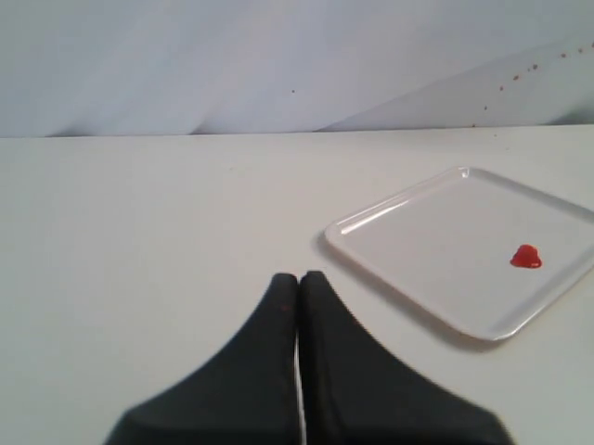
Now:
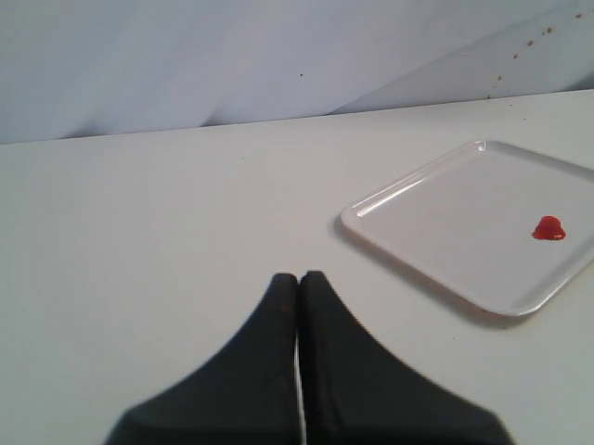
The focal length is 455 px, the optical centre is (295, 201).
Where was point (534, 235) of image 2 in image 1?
[512, 262]
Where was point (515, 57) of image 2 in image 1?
[501, 89]
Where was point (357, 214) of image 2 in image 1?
[341, 231]
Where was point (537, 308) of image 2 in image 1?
[513, 333]
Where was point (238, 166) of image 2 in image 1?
[225, 176]
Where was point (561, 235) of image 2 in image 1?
[538, 263]
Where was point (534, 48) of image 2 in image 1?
[519, 83]
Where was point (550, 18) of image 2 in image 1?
[537, 54]
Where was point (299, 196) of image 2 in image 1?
[285, 209]
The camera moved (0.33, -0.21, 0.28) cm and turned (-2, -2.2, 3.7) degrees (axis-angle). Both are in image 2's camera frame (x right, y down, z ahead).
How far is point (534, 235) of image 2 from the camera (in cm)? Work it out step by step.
Same point in image 1: (512, 262)
Lens distortion: small
With the camera's turn undone = (512, 262) rotated by (2, 2.2, -3.7) degrees = (536, 232)
Parallax in y = 232 - 235 = -3 px, too small to triangulate
Estimated depth ≈ 40.3 cm
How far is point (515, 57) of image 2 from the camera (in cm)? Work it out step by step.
Same point in image 1: (501, 89)
Lens distortion: small
With the camera's turn undone = (501, 89) rotated by (2, 2.2, -3.7) degrees = (516, 56)
Parallax in x = 516 - 515 = 1 px, too small to triangulate
Estimated depth ≈ 64.3 cm
